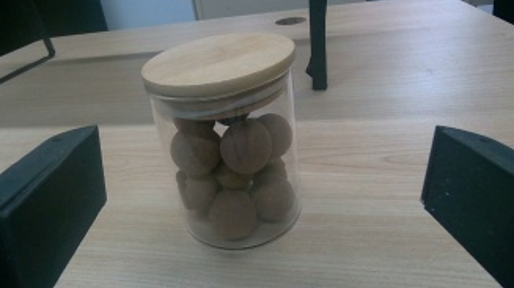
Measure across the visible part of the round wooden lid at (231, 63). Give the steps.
True span ~ 6.7 cm
Endpoints: (145, 80), (293, 51)
Span in pixels = sqrt((293 - 145)**2 + (80 - 51)**2) = 151 px
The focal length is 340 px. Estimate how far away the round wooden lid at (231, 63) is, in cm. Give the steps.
Distance = focal length * true span / span in pixels = 340 * 6.7 / 151 = 15.1 cm
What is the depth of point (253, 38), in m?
0.176
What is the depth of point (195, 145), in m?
0.150
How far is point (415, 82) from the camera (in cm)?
30.8
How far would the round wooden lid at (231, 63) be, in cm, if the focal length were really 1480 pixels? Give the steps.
Distance = focal length * true span / span in pixels = 1480 * 6.7 / 151 = 65.7 cm
